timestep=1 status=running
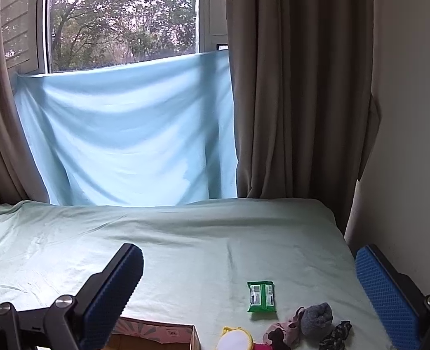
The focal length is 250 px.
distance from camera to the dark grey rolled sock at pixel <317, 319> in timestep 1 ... 486 millimeters
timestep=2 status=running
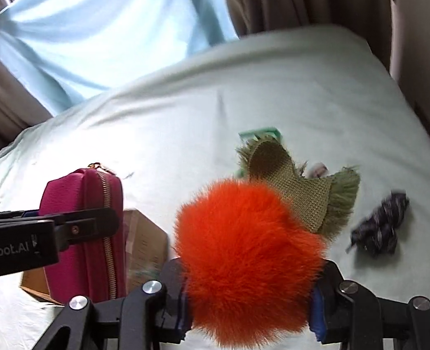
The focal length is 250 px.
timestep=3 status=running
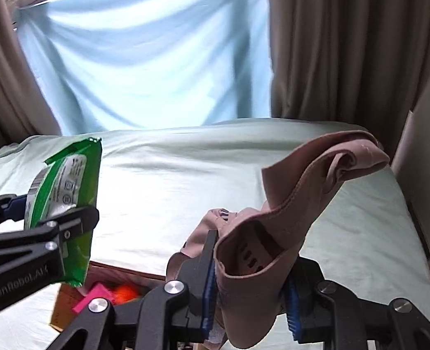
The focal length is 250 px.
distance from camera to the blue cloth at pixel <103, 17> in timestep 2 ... 820 millimeters
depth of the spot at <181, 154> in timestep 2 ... 534 millimeters
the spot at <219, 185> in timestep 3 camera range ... 699 millimeters
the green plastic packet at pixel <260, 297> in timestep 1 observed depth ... 625 millimeters
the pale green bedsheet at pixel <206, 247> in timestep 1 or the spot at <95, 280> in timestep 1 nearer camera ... the spot at <95, 280> in timestep 1
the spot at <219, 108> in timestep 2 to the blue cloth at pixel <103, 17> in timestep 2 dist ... 725 millimeters
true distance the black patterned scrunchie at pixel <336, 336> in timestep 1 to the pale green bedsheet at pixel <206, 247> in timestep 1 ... 512 millimeters
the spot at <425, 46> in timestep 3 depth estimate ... 501 millimeters
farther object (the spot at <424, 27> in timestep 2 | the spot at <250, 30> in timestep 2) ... the spot at <250, 30> in timestep 2
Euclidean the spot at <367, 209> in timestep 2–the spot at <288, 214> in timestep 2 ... 302 millimeters
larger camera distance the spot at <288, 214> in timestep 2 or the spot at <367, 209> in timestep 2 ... the spot at <367, 209> in timestep 2
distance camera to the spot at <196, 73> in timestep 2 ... 659 millimeters
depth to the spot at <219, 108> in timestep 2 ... 573 millimeters
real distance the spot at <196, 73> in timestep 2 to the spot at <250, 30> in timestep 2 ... 226 millimeters
